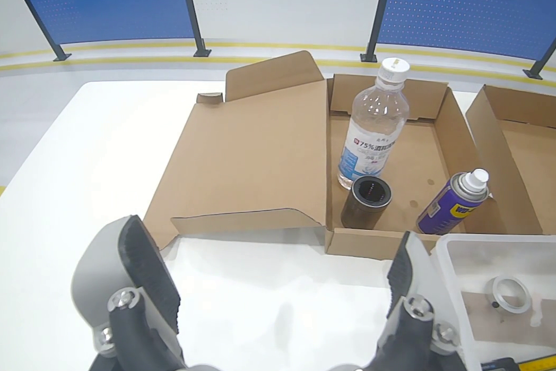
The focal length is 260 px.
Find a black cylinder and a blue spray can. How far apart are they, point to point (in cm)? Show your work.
Black cylinder: at (370, 197), depth: about 33.7 cm
Blue spray can: at (463, 191), depth: about 28.0 cm
Gap in the image plane: about 8.7 cm
Depth gap = 33.7 - 28.0 = 5.7 cm
Straight-line distance = sqrt(gap in the image plane^2 + depth gap^2) = sqrt(8.7^2 + 5.7^2) = 10.4 cm
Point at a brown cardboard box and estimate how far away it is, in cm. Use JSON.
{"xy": [548, 152], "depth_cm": 43.5}
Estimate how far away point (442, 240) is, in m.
0.253
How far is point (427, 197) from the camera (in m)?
0.391
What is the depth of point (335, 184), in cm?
40.8
